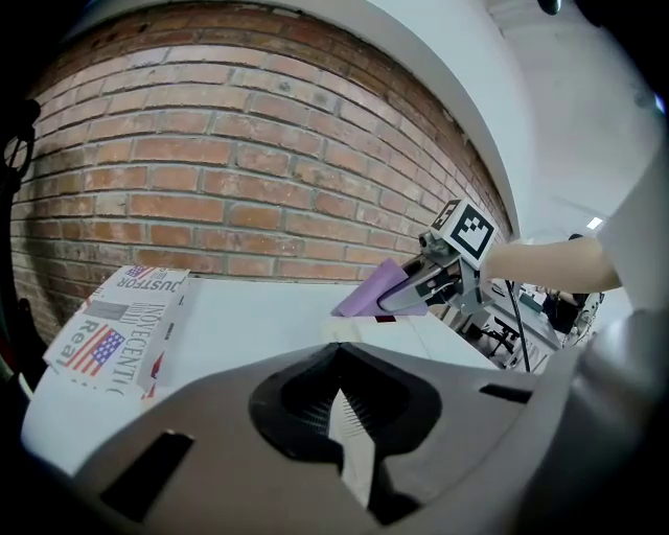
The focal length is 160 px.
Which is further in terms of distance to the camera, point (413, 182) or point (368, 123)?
point (413, 182)

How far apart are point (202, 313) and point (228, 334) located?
7.1 cm

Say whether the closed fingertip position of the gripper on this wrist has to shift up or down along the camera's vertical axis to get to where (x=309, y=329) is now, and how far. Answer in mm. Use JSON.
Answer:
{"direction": "down", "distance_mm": 61}

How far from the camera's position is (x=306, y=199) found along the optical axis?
1.126 feet

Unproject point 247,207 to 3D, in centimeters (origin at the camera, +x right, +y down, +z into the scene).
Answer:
(-18.8, -12.5, 29.7)

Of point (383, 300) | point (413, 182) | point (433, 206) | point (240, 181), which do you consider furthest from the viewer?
point (433, 206)

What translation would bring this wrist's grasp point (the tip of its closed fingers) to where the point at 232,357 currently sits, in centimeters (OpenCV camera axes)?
(-14.9, 7.1, 6.4)

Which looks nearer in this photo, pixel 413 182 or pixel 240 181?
pixel 240 181

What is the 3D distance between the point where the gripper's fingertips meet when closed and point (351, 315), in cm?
11.4

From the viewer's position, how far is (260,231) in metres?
0.33

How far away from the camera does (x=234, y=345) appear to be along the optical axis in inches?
7.59

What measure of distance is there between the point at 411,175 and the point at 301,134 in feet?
1.14

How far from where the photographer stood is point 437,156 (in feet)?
1.45

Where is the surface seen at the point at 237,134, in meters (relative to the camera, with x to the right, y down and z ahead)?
(-0.195, -0.262, 0.227)

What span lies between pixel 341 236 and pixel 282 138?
0.27m

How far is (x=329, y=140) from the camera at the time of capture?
12.00 inches

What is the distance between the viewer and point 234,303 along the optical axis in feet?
0.89

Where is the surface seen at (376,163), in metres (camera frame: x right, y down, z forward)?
(0.109, -0.277, 0.373)

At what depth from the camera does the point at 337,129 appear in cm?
29.8

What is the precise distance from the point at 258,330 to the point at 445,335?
0.42m

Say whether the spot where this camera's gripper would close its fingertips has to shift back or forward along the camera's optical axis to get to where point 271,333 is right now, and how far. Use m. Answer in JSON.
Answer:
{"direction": "forward", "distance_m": 0.127}

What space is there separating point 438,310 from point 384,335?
1.02 metres

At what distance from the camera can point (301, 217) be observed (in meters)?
0.36

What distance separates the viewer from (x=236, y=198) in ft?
0.92

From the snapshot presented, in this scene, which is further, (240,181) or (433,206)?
(433,206)

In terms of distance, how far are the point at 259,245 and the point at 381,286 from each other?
279 millimetres

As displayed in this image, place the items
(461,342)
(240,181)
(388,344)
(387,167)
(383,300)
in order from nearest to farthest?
1. (388,344)
2. (383,300)
3. (240,181)
4. (461,342)
5. (387,167)
